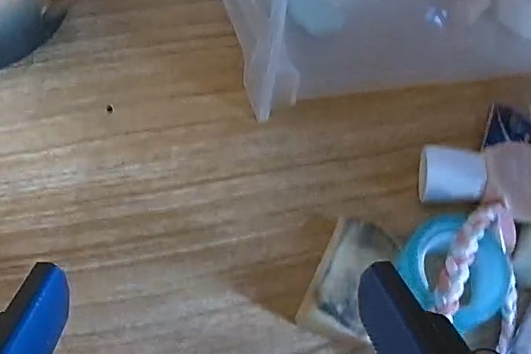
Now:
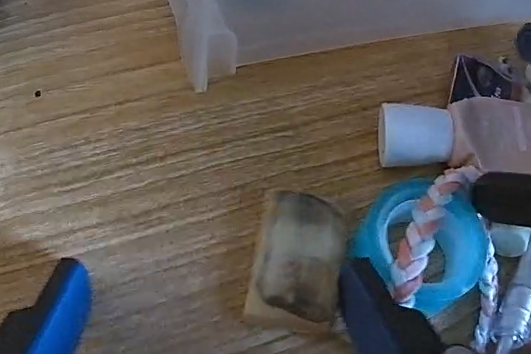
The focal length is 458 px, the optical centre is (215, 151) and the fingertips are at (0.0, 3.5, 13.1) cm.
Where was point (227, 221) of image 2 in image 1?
[282, 239]
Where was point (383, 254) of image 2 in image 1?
[421, 279]
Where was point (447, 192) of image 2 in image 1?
[479, 228]
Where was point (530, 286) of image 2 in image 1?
out of view
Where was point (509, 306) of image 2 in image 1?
[525, 330]
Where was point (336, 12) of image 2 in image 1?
[386, 56]
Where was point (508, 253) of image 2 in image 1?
[526, 284]
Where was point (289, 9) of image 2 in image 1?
[345, 50]
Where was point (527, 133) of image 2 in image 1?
out of view
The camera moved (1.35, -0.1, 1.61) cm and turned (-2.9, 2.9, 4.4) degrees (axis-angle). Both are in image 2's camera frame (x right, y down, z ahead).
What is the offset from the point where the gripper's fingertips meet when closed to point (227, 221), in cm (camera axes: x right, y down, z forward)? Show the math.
Match in image 1: (282, 239)
Lens distortion: small
With the camera's turn undone = (282, 239) rotated by (2.9, -2.9, -4.4) degrees = (264, 210)
Parallax in x = 264 - 227 = 37 px
Pixels from centre = 264 - 215 = 49 px
Depth = (focal length * move right - pixels from centre * move ahead) / parallax = (458 * 1.35 - 49 * 1.61) / 37 = (618.3 - 78.89) / 37 = 539.41 / 37 = 14.6 cm
Right of the camera = (x - centre x) * depth / focal length = (227 - 215) * 14.6 / 458 = 0.4 cm
Down from the camera = (y - centre y) * depth / focal length = (221 - 151) * 14.6 / 458 = 2.2 cm
Offset = (right, down, depth) - fingertips = (0.4, 2.2, 14.6) - (0.0, 3.5, 13.1) = (0.4, -1.3, 1.5) cm
If I closed now, would that point be between the fingertips? no
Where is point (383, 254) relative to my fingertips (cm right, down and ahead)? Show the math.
Match in image 1: (421, 279)
Lens distortion: too large to triangulate
Depth ~ 11.4 cm
Right of the camera ~ 4.5 cm
Down from the camera ~ 2.7 cm
Offset = (right, down, depth) - fingertips = (4.5, 2.7, 11.4) - (0.0, 3.5, 13.1) = (4.5, -0.8, -1.7) cm
If I closed now, would that point be between the fingertips? maybe
